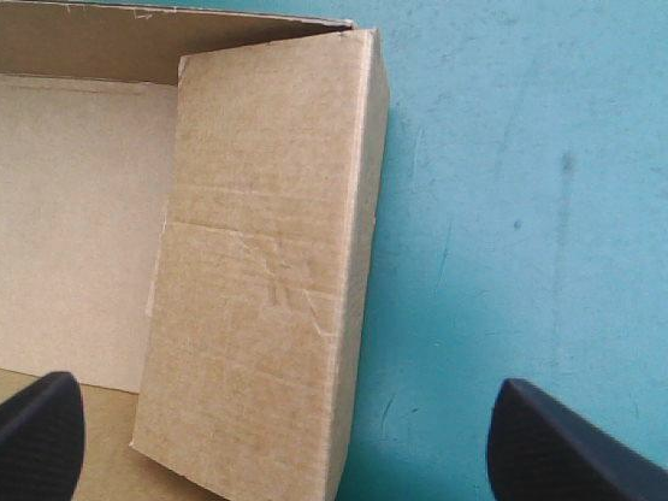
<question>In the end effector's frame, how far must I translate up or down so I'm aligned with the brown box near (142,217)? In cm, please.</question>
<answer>Down 2.5 cm</answer>
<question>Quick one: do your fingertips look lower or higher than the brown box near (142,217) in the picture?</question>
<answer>Lower</answer>
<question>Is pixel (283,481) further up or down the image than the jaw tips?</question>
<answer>Down</answer>
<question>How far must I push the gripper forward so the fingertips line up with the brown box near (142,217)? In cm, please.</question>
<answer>22.7 cm</answer>
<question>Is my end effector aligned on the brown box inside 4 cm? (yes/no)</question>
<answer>No</answer>
